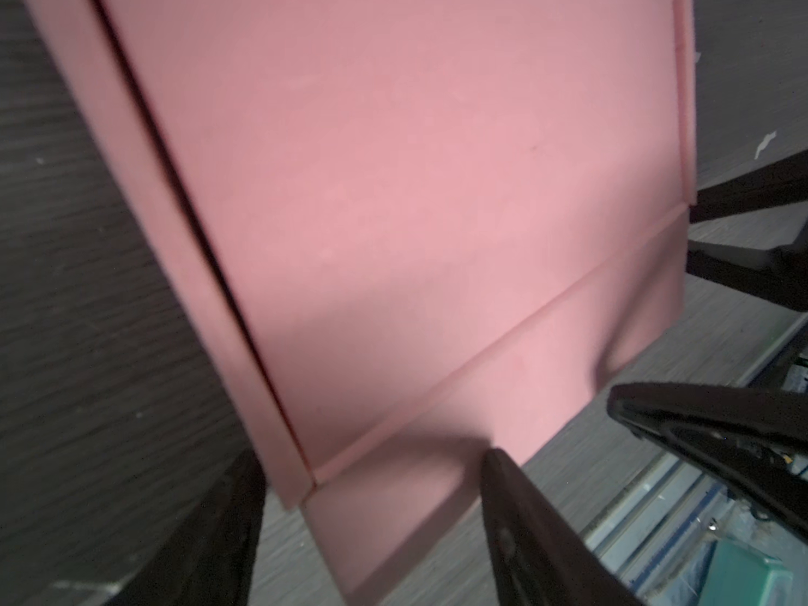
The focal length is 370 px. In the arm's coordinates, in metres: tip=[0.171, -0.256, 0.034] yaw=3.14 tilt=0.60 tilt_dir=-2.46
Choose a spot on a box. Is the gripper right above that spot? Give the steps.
Box: at (398, 178)
Spot straight below the gripper: (365, 475)
Offset right in the image: about -0.002 m
Offset up in the image: about 0.068 m
Image right, in the arm's axes = (cos(yaw), sin(yaw)) = (cos(3.14), sin(3.14)) = (-1.000, 0.002)
Image up, in the arm's axes = (-sin(yaw), cos(yaw)) = (-0.002, -1.000)
Move = offset right * image right + offset up * image up = -0.002 * (-1.000, 0.002) + 0.068 * (-0.002, -1.000) = (0.002, -0.068) m
New position = tip + move = (0.171, -0.256) + (0.002, -0.068) = (0.173, -0.324) m
Distance to move = sqrt(0.002^2 + (-0.068)^2) = 0.068 m
Lined up (within 0.02 m)? 0.068 >= 0.02, so no
